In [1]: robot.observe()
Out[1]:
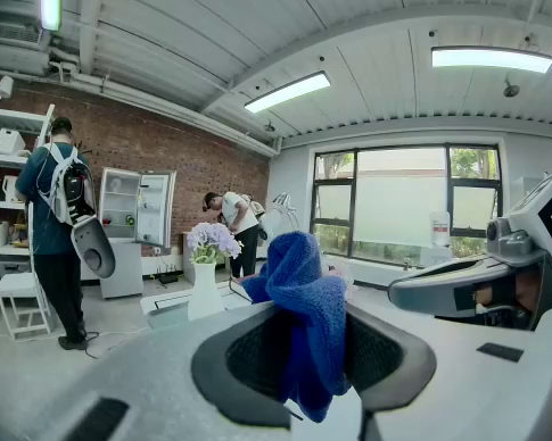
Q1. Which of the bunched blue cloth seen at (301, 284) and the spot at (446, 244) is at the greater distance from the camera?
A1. spot at (446, 244)

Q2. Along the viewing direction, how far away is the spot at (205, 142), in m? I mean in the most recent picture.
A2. 2.93

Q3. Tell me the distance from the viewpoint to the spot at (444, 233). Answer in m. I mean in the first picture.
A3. 1.58

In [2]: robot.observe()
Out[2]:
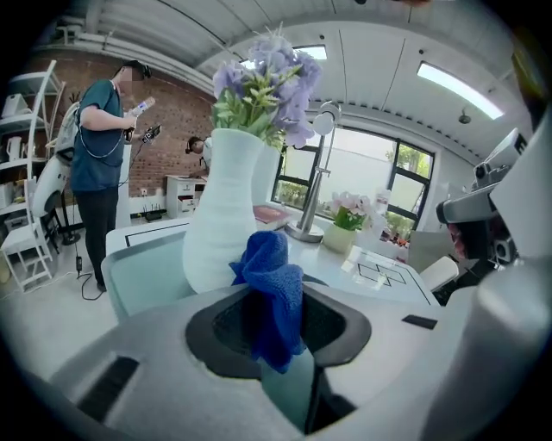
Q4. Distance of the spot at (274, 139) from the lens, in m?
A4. 0.16

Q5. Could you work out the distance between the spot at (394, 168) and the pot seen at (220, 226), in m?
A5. 3.46

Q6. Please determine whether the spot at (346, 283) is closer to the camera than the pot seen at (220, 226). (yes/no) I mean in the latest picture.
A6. No.

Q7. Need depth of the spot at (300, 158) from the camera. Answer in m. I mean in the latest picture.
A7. 2.95

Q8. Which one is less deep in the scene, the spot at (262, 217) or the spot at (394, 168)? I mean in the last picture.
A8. spot at (262, 217)

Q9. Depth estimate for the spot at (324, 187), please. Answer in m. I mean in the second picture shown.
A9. 2.83

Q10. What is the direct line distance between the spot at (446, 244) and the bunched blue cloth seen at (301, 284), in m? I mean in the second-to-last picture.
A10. 2.71

